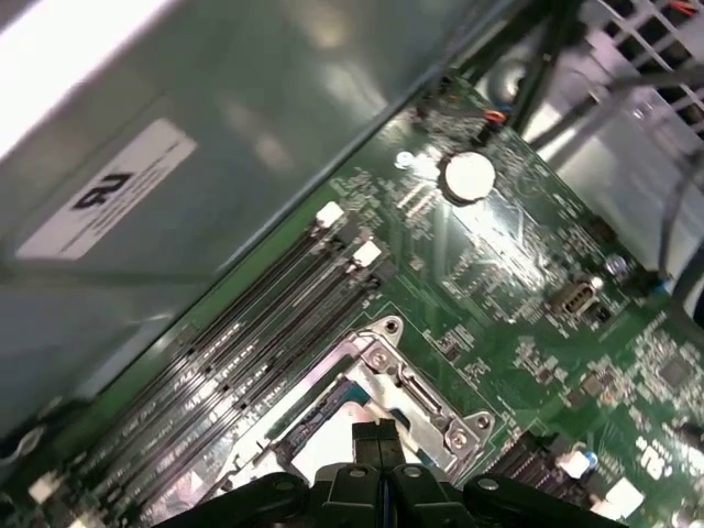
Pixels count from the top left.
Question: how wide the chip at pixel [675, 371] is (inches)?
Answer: 0.5 in, roughly.

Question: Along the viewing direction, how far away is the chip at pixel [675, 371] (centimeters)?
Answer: The camera is 18.6 cm from the chip at pixel [675, 371].

